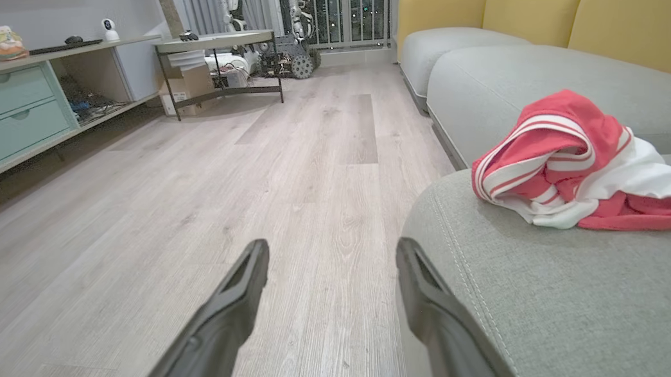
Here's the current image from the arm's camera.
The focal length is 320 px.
Q: Could you estimate how far the surface at 62,193 is from the camera? Answer in meters.
A: 1.36
Q: does the small table at pixel 222,43 sit further than 1.1 meters away from the lens
Return a boolean.
A: True
Q: Please report the distance between the lens and the surface at 20,27. Answer in meters.
A: 1.63
